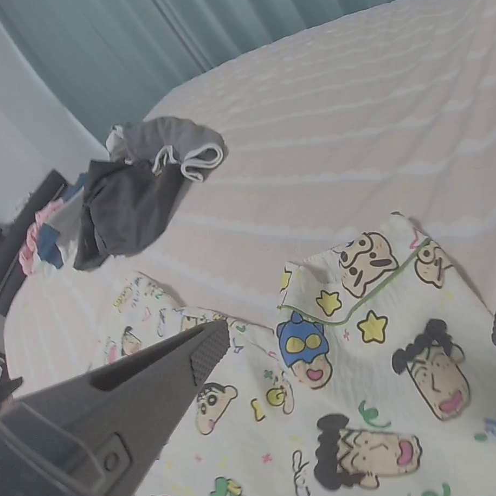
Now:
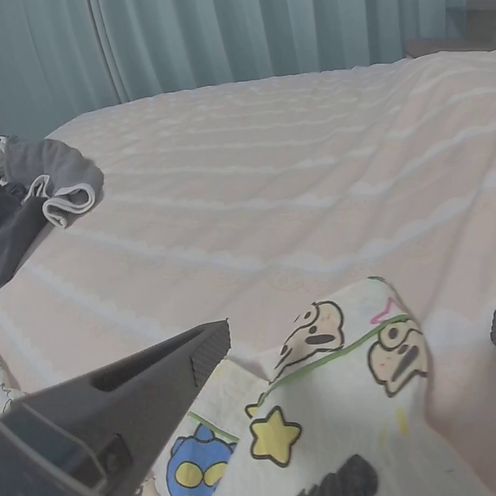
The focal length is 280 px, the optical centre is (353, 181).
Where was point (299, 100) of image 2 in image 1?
[378, 35]
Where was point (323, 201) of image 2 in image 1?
[422, 121]
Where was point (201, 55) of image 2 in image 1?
[269, 11]
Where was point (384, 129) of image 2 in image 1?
[464, 53]
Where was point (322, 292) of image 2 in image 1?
[433, 187]
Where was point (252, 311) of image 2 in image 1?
[382, 207]
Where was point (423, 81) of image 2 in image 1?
[493, 3]
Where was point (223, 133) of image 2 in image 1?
[317, 78]
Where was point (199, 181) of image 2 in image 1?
[310, 122]
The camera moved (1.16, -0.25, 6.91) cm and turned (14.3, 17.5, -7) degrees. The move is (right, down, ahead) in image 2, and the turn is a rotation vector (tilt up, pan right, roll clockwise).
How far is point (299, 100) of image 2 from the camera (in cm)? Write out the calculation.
Match in image 1: (378, 35)
Lens distortion: too large to triangulate
Estimated depth ≈ 61.0 cm
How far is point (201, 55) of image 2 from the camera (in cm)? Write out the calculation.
Match in image 1: (269, 11)
Lens distortion: too large to triangulate
Estimated depth ≈ 110.0 cm
